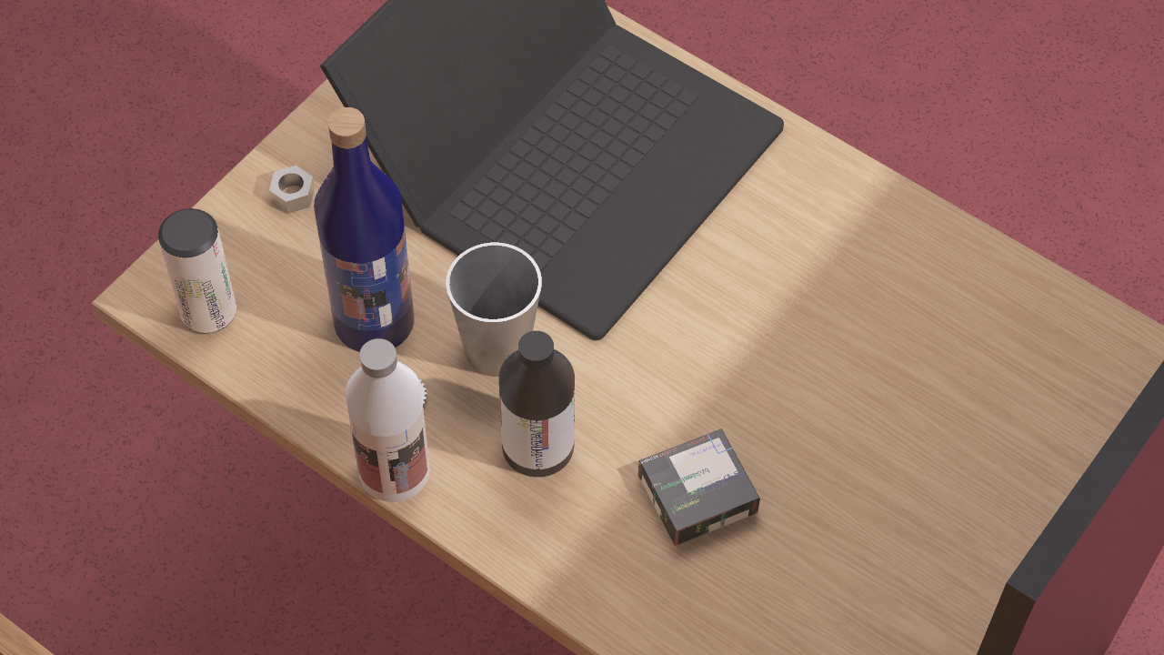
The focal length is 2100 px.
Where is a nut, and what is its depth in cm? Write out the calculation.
Position in the image: (288, 180)
Edges: (270, 195), (313, 183)
Apparent size = √((313 - 270)² + (195 - 183)²) = 45 px
True size ≈ 4.3 cm
Depth = focal length · true size / apparent size = 2100 · 4.3 / 45 = 200.7 cm
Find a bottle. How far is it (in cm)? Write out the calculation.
Position in the image: (387, 424)
Edges: (350, 424), (423, 415)
Apparent size = √((423 - 350)² + (424 - 415)²) = 74 px
True size ≈ 6.2 cm
Depth = focal length · true size / apparent size = 2100 · 6.2 / 74 = 175.9 cm
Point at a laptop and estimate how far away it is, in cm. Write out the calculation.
Position in the image: (547, 139)
Edges: (367, 20), (691, 235)
Apparent size = √((691 - 367)² + (235 - 20)²) = 389 px
True size ≈ 36.9 cm
Depth = focal length · true size / apparent size = 2100 · 36.9 / 389 = 199.2 cm
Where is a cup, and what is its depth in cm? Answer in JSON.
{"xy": [493, 296], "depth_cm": 193.9}
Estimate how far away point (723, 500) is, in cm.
184.4
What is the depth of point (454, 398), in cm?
193.0
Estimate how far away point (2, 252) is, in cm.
278.1
